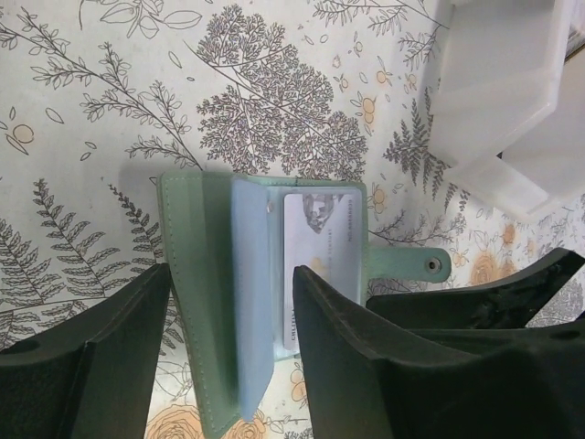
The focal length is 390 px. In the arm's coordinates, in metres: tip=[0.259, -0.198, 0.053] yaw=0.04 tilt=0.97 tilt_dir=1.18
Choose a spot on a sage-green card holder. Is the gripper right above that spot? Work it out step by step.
Sage-green card holder: at (194, 191)
Where the gripper would land: (220, 270)
Offset right in the image: about -0.011 m
Offset up in the image: about 0.031 m
Image right, in the arm's axes = (cos(yaw), sin(yaw)) = (cos(0.04), sin(0.04)) = (0.999, 0.040)
Image up, in the arm's axes = (-sin(yaw), cos(yaw)) = (-0.040, 0.999)
Move = offset right * image right + offset up * image up = -0.011 * (0.999, 0.040) + 0.031 * (-0.040, 0.999) = (-0.012, 0.031) m
New position = tip + move = (0.259, -0.198) + (-0.012, 0.031) = (0.247, -0.167) m
Length of the move = sqrt((-0.012)^2 + 0.031^2) = 0.033 m
Lined up (within 0.02 m)? 0.033 >= 0.02, so no
